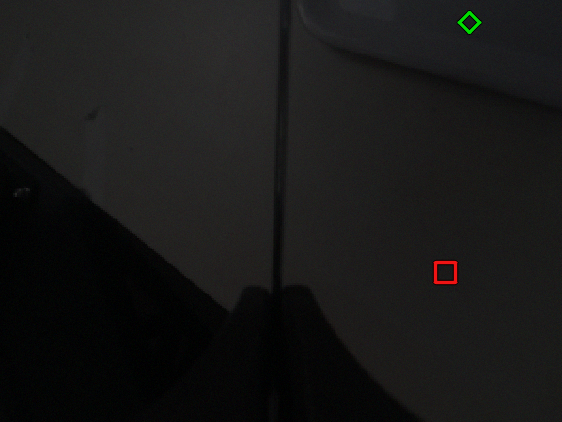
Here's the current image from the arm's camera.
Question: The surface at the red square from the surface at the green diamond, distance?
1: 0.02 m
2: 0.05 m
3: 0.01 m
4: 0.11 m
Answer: 4: 0.11 m

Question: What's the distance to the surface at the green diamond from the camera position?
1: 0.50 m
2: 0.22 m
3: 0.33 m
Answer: 2: 0.22 m

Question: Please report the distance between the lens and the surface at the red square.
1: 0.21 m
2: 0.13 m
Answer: 1: 0.21 m

